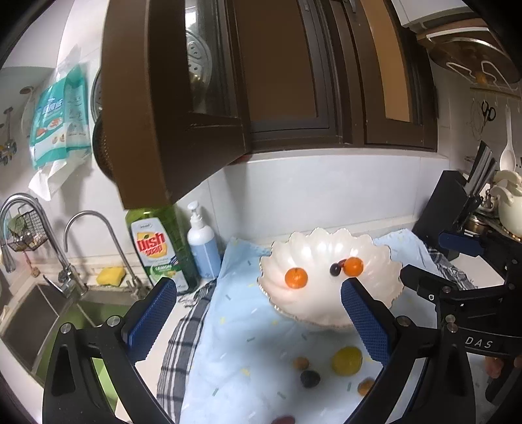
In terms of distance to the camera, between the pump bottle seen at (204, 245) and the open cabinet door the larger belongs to the pump bottle.
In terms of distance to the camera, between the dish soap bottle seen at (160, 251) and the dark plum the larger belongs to the dish soap bottle.
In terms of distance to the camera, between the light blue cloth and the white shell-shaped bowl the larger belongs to the white shell-shaped bowl.
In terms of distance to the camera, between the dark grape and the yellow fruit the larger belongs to the dark grape.
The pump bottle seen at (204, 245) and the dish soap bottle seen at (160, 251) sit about 0.093m from each other.
